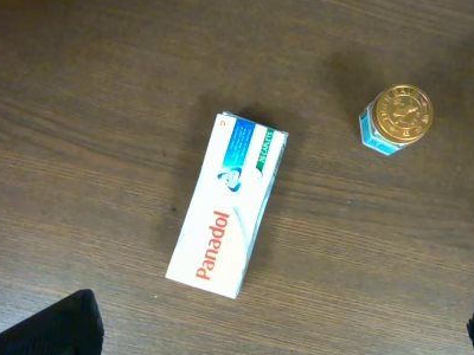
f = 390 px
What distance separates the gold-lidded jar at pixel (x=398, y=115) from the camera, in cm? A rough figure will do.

~25 cm.

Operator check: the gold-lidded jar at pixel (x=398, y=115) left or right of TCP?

Right.

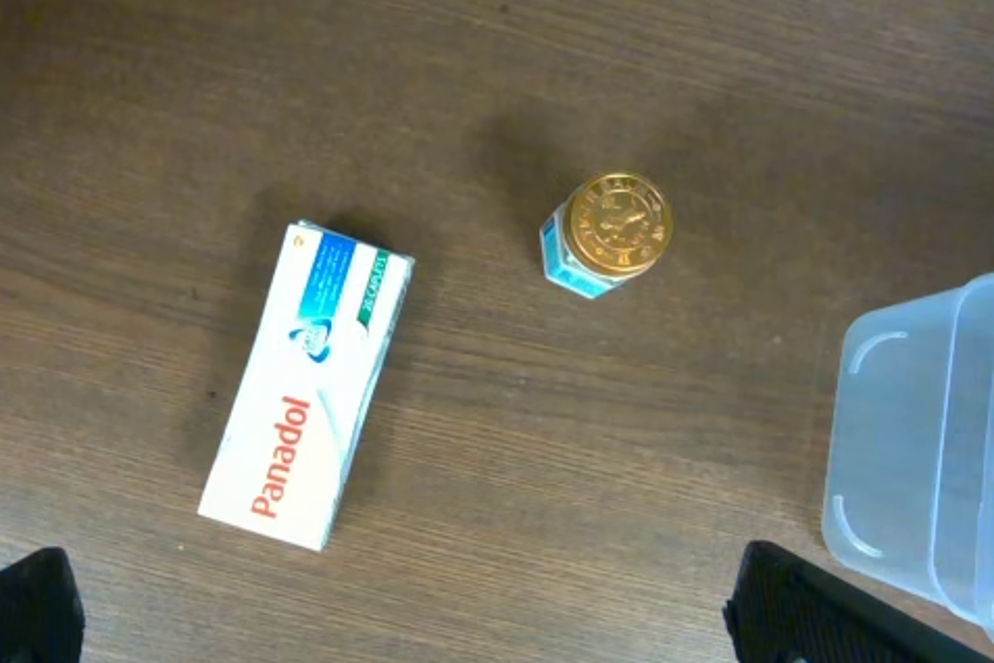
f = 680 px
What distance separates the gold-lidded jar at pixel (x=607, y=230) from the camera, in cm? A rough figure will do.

~25 cm.

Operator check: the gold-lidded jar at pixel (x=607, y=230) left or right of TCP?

Right.

